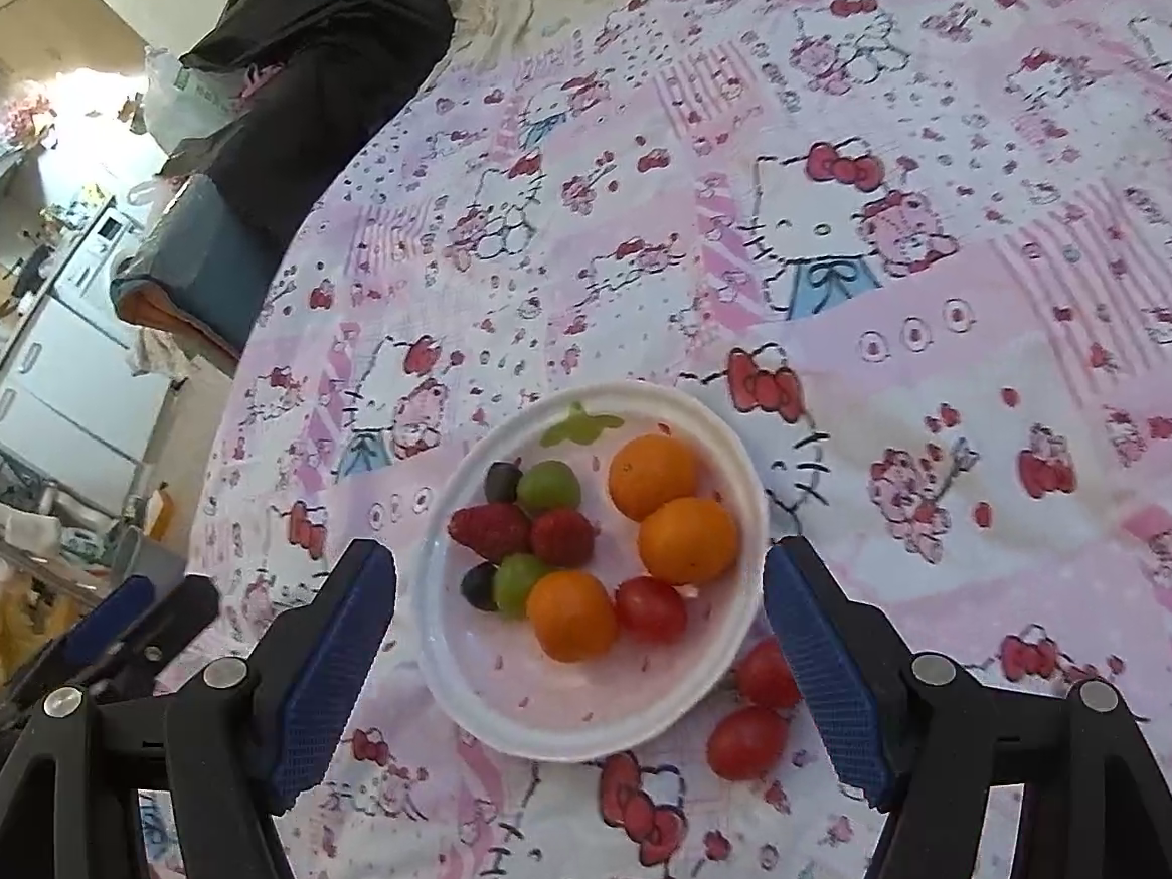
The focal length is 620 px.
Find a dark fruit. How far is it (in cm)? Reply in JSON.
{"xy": [561, 536], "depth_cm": 30.1}
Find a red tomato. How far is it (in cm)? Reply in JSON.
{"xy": [651, 608], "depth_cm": 25.9}
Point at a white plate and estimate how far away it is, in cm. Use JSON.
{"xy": [528, 704], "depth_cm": 27.5}
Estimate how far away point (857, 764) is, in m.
0.066
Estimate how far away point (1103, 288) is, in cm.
20.1
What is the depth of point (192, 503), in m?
1.766
